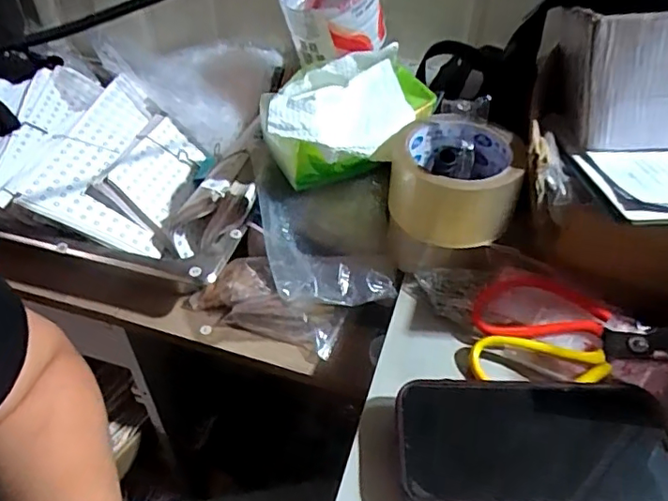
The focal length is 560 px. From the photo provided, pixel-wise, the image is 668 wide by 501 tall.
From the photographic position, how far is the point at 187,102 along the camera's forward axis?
1.824 feet

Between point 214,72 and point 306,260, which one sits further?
point 214,72

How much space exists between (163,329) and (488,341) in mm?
285

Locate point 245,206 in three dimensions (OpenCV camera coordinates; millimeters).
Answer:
(-74, -36, 467)

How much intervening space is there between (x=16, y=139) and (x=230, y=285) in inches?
11.53

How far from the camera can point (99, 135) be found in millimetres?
542

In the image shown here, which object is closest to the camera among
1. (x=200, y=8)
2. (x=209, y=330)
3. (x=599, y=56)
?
(x=599, y=56)

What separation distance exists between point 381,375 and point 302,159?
18.0 centimetres

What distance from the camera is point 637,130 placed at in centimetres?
38.5

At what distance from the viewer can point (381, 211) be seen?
1.591 ft

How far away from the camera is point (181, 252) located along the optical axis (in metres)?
0.50

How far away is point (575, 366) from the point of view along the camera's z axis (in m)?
0.38

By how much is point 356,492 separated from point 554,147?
0.27 metres

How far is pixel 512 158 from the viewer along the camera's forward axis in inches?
16.02

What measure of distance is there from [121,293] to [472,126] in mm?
344

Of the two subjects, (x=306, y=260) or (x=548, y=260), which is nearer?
(x=548, y=260)

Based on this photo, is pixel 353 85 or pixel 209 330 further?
pixel 209 330

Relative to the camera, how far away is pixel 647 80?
0.37 metres

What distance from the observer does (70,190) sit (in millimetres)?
488

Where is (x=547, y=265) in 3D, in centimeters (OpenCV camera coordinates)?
(15.7, 1.1, 41.2)

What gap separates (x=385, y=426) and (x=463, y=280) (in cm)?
13.4

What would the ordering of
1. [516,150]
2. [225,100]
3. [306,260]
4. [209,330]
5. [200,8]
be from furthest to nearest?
[200,8], [225,100], [209,330], [306,260], [516,150]

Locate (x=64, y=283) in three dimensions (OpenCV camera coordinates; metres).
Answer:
(-0.253, 0.031, 0.523)
